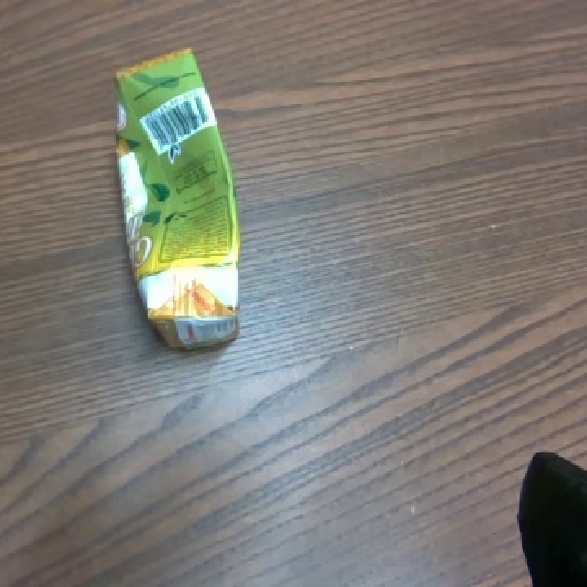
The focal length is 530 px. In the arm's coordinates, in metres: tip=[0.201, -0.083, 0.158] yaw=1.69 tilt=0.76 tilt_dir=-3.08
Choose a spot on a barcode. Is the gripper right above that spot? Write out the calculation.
Barcode: at (183, 116)
Where the gripper would land: (209, 468)
Gap right in the picture ≈ -0.017 m
Gap up in the picture ≈ 0.151 m
Picture right, in the arm's axes = (cos(yaw), sin(yaw)) = (cos(1.69), sin(1.69)) = (-0.119, 0.993)
Picture up, in the arm's axes = (-sin(yaw), cos(yaw)) = (-0.993, -0.119)
Move = gap right · picture right + gap up · picture up = -0.017 · (-0.119, 0.993) + 0.151 · (-0.993, -0.119) = (-0.148, -0.035) m
New position = tip + move = (0.201, -0.083) + (-0.148, -0.035) = (0.053, -0.118) m
Distance to move = √((-0.148)² + (-0.035)²) = 0.152 m
Lined up (within 0.02 m)? 0.152 ≥ 0.02, so no
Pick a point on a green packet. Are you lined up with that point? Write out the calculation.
Green packet: at (175, 172)
Where the gripper would land: (209, 468)
Gap right in the picture ≈ -0.020 m
Gap up in the picture ≈ 0.127 m
Picture right, in the arm's axes = (cos(yaw), sin(yaw)) = (cos(1.69), sin(1.69)) = (-0.119, 0.993)
Picture up, in the arm's axes = (-sin(yaw), cos(yaw)) = (-0.993, -0.119)
Move = gap right · picture right + gap up · picture up = -0.020 · (-0.119, 0.993) + 0.127 · (-0.993, -0.119) = (-0.124, -0.035) m
New position = tip + move = (0.201, -0.083) + (-0.124, -0.035) = (0.077, -0.118) m
Distance to move = √((-0.124)² + (-0.035)²) = 0.129 m
Lined up (within 0.02 m)? 0.129 ≥ 0.02, so no
